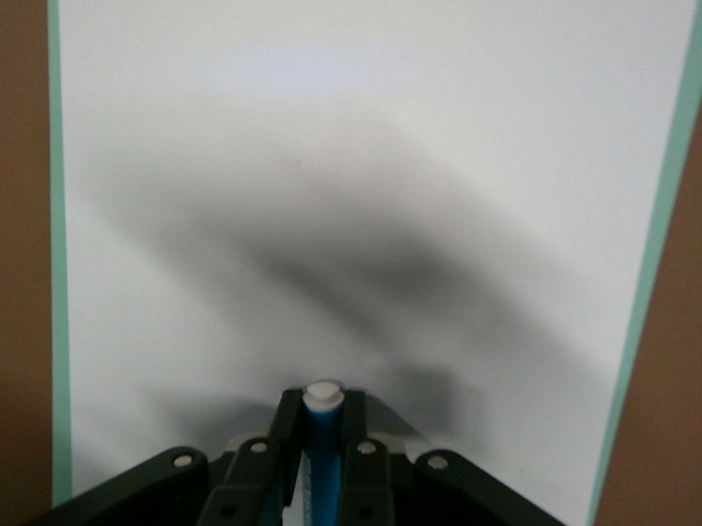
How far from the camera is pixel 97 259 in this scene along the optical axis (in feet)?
0.527

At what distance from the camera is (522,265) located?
0.152m

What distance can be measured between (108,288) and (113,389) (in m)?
0.042

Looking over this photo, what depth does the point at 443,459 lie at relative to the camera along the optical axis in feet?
0.359

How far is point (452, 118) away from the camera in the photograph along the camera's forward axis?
145 mm

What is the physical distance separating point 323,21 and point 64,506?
0.532 ft

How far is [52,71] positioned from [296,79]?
0.290 feet

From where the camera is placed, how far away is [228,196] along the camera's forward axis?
0.154m

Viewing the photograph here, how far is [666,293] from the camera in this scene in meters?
0.152

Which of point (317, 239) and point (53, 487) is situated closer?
point (317, 239)

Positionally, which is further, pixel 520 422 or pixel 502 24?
pixel 520 422

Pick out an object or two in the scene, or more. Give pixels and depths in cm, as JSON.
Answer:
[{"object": "blue marker", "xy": [321, 439], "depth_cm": 15.1}]

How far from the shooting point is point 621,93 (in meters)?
0.141

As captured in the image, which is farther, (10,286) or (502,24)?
(10,286)

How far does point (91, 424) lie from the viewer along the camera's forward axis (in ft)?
0.566

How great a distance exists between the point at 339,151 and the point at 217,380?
99 mm

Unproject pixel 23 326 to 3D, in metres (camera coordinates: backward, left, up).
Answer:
(-0.168, 0.132, -0.024)

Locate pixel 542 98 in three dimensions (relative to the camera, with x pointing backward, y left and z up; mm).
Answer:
(-142, -64, 56)
